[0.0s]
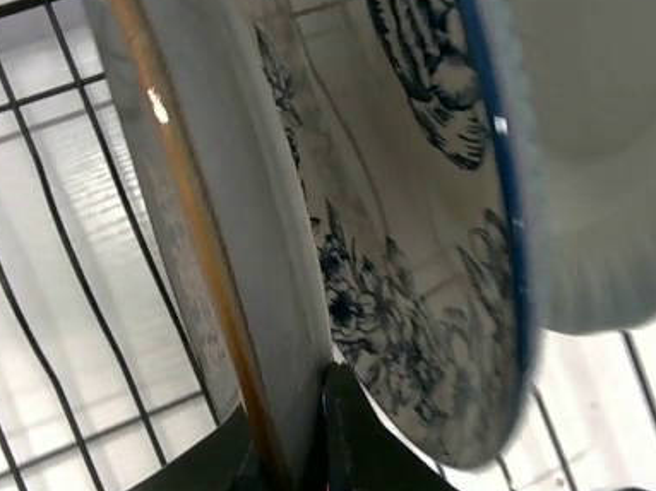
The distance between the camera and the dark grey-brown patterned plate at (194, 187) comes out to 8.7 cm.
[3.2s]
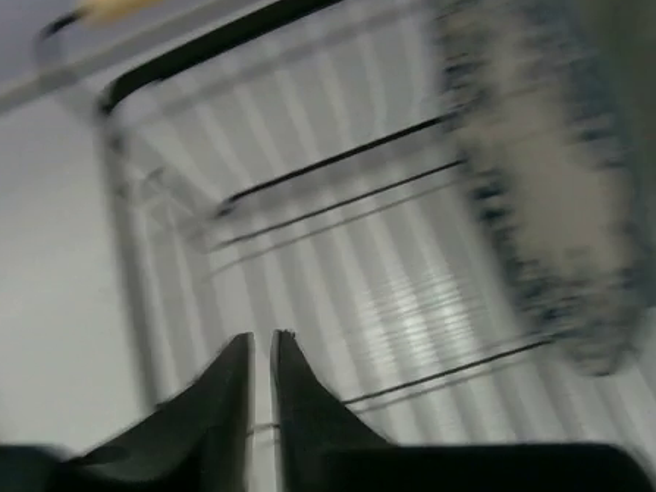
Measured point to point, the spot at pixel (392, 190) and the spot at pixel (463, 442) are 17.8 cm apart.
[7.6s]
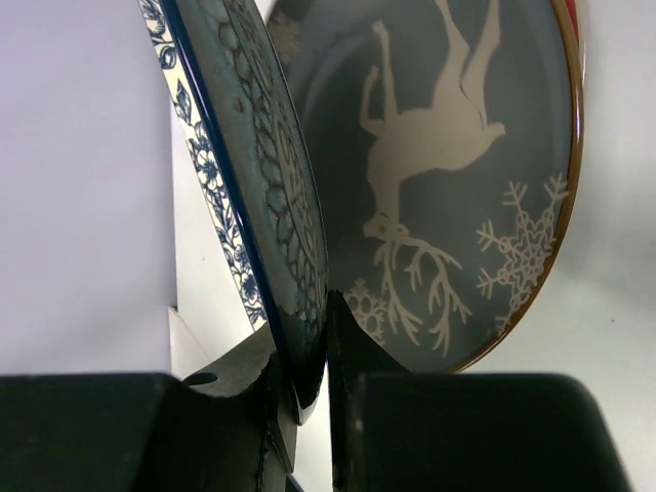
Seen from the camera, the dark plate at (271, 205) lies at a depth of 9.2 cm.
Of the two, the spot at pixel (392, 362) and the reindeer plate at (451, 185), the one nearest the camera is the spot at pixel (392, 362).
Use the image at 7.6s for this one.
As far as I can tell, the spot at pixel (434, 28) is 14.2 cm from the camera.
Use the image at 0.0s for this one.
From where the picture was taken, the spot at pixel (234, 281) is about 9.2 cm away.
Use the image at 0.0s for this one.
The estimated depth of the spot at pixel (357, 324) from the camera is 25.0 cm.
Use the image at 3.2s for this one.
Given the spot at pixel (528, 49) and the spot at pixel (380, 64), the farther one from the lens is the spot at pixel (380, 64).
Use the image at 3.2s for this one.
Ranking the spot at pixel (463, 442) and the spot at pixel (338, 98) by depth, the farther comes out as the spot at pixel (338, 98).
